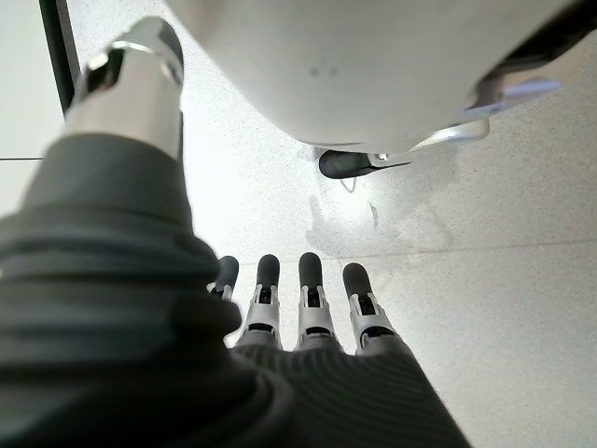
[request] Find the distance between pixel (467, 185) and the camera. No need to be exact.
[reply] about 24 inches
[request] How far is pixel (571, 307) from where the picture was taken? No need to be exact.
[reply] about 24 inches
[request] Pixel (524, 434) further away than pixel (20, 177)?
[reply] yes
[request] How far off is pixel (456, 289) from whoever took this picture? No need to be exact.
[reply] about 25 inches
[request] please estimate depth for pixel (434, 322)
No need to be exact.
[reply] about 26 inches
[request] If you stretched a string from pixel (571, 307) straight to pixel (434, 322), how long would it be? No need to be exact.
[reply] about 10 inches
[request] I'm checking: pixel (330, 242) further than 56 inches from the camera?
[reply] no
